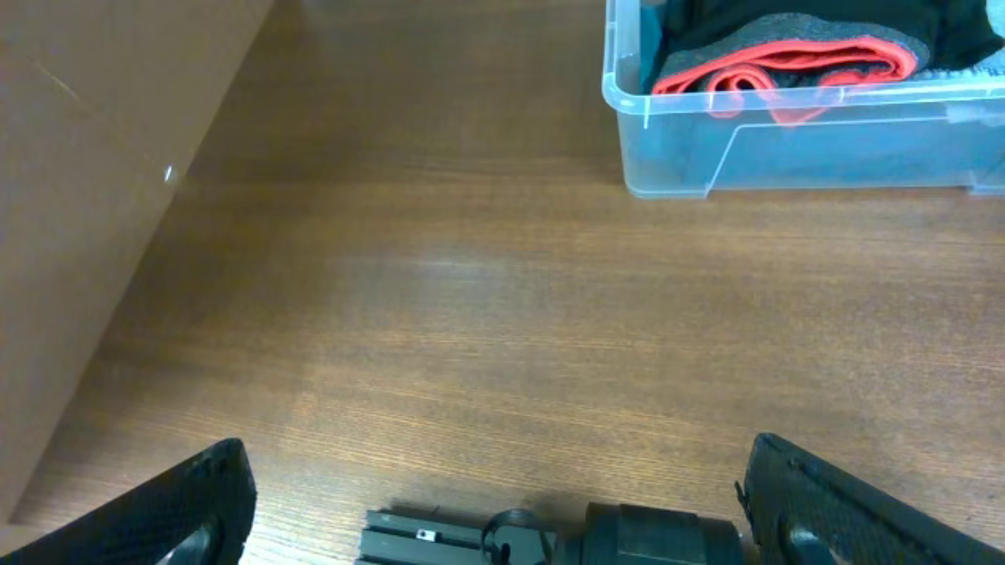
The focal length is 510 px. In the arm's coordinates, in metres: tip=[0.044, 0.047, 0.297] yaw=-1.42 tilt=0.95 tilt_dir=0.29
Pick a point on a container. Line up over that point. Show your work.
Container: pixel (905, 134)
Where the gripper would land: (582, 526)
Offset right in the image: about 0.251 m
Offset up in the image: about 0.253 m
Image right, in the arm's axes = (cos(yaw), sin(yaw)) = (cos(-1.42), sin(-1.42)) = (0.150, -0.989)
Image up, in the arm's axes = (-sin(yaw), cos(yaw)) = (0.989, 0.150)
Move = offset right * image right + offset up * image up = 0.251 * (0.150, -0.989) + 0.253 * (0.989, 0.150) = (0.288, -0.210) m
Target = tip + move = (0.044, 0.047) + (0.288, -0.210) = (0.332, -0.163) m
Distance to move = sqrt(0.288^2 + (-0.210)^2) = 0.356 m
Lined up to begin with (within 0.02 m)? 0.356 >= 0.02, so no
